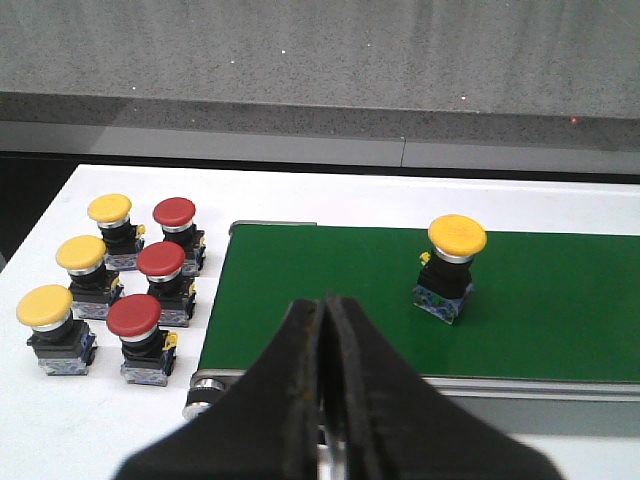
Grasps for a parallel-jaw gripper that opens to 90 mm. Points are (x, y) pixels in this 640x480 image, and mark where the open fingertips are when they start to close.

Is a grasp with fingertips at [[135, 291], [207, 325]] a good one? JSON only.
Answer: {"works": false, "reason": "slips"}

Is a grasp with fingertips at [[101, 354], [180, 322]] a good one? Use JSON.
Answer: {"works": true}

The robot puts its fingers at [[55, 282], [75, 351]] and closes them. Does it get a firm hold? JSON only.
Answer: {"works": false, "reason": "blocked"}

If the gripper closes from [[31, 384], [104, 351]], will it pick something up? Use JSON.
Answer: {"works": false, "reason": "misses"}

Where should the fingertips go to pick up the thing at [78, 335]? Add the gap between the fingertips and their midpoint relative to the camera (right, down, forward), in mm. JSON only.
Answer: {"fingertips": [[15, 348], [95, 308]], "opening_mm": 60, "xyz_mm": [-206, 86, 385]}

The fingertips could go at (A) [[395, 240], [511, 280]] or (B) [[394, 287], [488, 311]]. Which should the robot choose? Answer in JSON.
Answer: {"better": "A", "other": "misses"}

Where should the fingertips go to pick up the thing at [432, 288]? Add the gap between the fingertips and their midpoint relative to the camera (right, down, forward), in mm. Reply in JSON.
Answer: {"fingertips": [[407, 250], [494, 273]], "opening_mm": 61, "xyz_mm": [92, 31, 351]}

